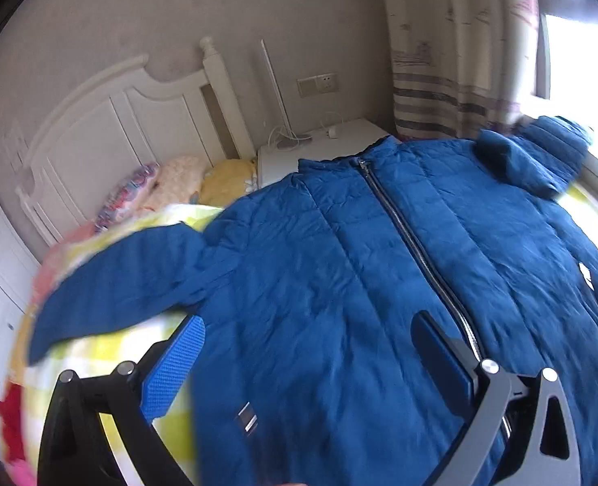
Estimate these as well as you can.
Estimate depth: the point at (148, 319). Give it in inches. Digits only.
10.1

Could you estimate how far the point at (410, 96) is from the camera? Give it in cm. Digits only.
69.8

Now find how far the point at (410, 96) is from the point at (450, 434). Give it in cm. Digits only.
91.3

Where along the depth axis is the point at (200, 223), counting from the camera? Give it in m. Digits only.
0.371

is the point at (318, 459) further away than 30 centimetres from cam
No

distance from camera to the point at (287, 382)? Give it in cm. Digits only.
17.5

